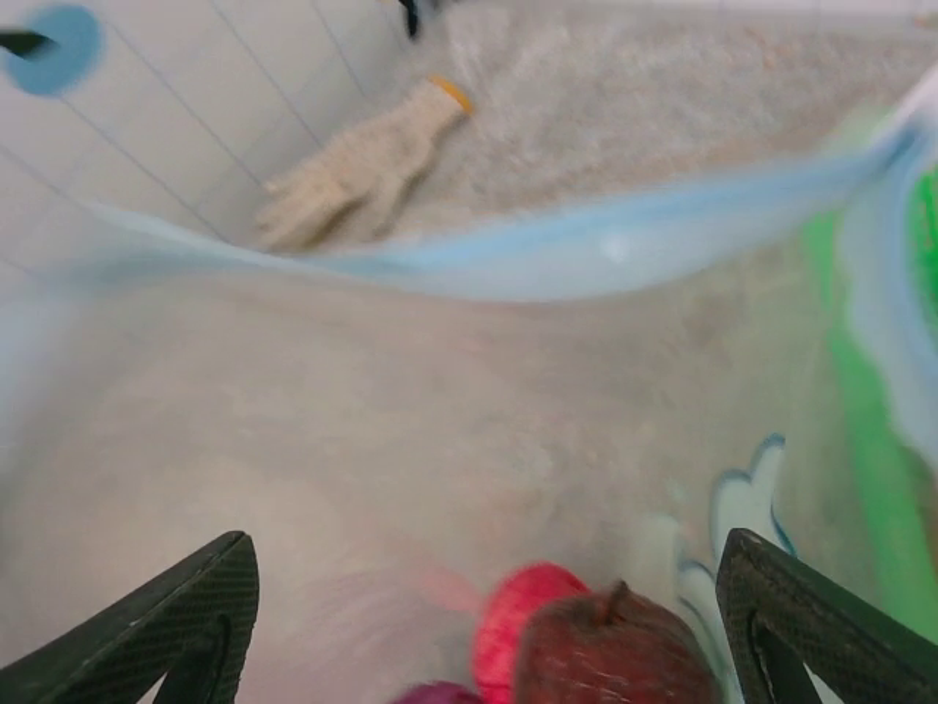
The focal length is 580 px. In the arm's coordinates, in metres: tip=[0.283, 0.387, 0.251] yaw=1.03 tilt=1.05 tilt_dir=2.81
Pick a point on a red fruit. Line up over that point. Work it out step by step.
Red fruit: at (543, 583)
Where the gripper would land: (620, 643)
Error right in the picture: about -0.037 m
Error up in the picture: about 0.029 m
Picture right, in the arm's axes = (cos(yaw), sin(yaw)) = (cos(1.03), sin(1.03)) = (0.515, 0.857)
Picture up, in the arm's axes = (-sin(yaw), cos(yaw)) = (-0.857, 0.515)
Move = error right * picture right + error up * picture up = -0.037 * (0.515, 0.857) + 0.029 * (-0.857, 0.515) = (-0.044, -0.017) m
New position = tip + move = (0.283, 0.387) + (-0.044, -0.017) = (0.239, 0.370) m
Distance to move = sqrt((-0.044)^2 + (-0.017)^2) = 0.047 m
Lined up before moving (within 0.02 m)? 0.047 >= 0.02, so no
